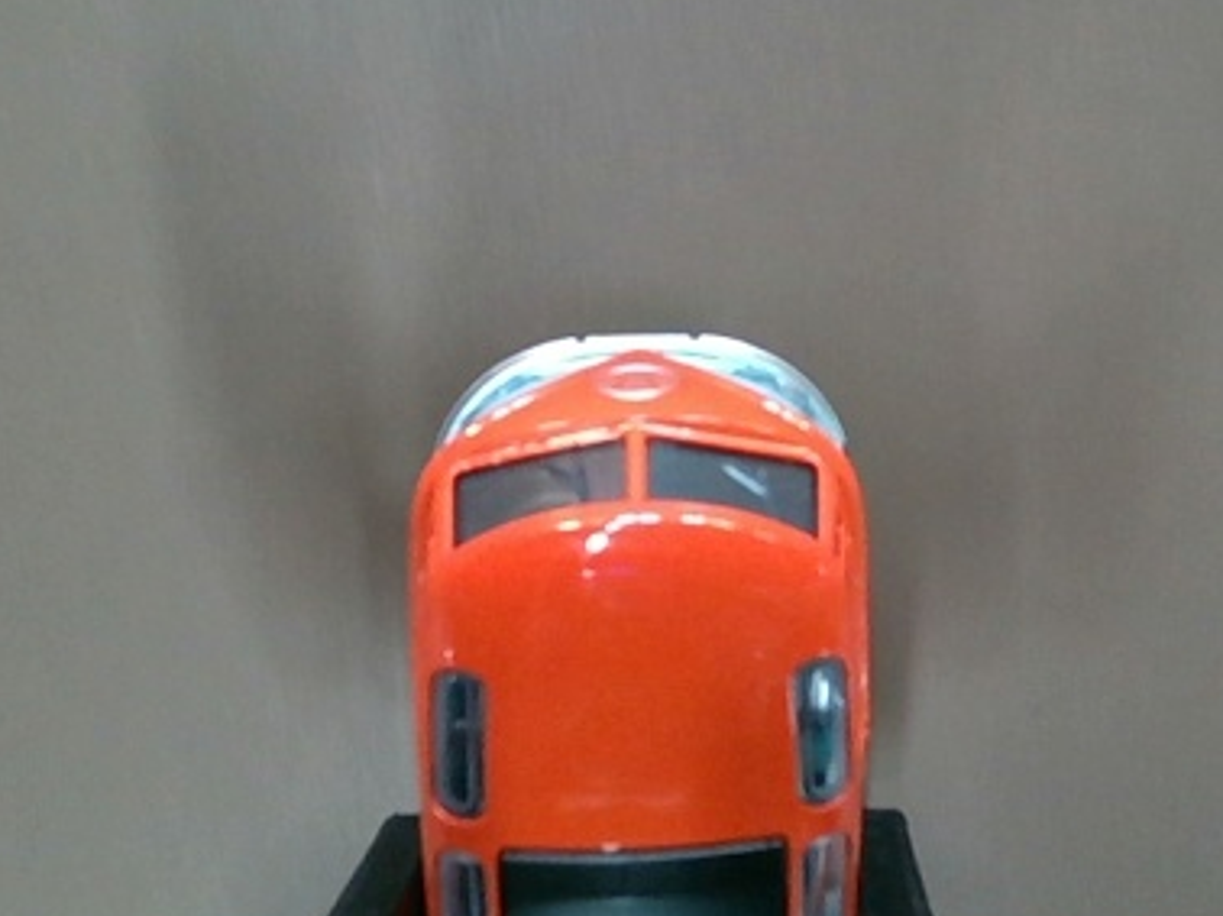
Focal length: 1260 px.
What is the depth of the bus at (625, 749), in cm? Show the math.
Actual size ≈ 4.3 cm
Edge pixels: (418, 749), (865, 749)
Size in pixels = 865 - 418 = 447 px
Distance from the camera = focal length * actual size / size in pixels = 1260 * 4.3 / 447 = 12.1 cm
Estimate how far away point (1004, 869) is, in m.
0.178
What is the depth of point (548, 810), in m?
0.114
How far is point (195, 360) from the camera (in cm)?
16.1
